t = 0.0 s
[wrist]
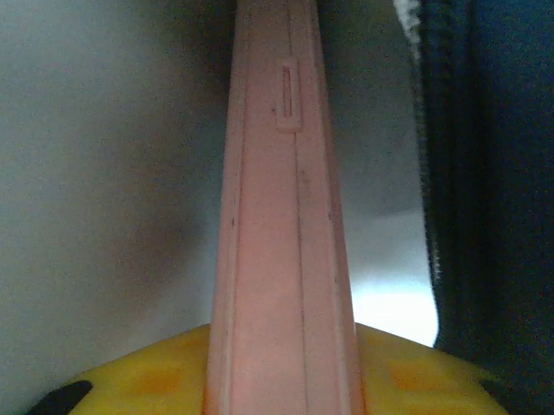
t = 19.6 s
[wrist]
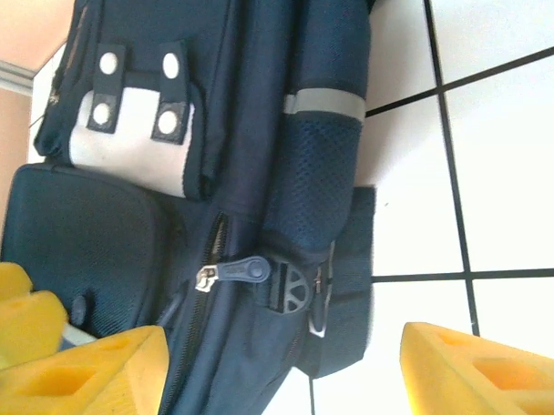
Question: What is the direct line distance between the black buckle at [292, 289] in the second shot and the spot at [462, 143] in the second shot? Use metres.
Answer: 0.115

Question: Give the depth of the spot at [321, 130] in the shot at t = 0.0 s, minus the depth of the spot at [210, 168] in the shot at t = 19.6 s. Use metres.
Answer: -0.112

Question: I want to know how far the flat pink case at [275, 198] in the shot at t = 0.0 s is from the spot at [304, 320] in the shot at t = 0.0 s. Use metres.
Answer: 0.027

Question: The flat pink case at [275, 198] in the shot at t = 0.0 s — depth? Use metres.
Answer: 0.081

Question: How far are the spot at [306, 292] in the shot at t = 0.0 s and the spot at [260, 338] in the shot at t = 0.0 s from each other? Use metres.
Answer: 0.013

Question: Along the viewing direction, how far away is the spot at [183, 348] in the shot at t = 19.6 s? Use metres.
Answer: 0.196

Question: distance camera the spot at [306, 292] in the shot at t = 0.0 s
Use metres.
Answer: 0.072

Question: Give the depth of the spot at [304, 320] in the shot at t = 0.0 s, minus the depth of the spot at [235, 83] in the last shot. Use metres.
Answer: -0.131

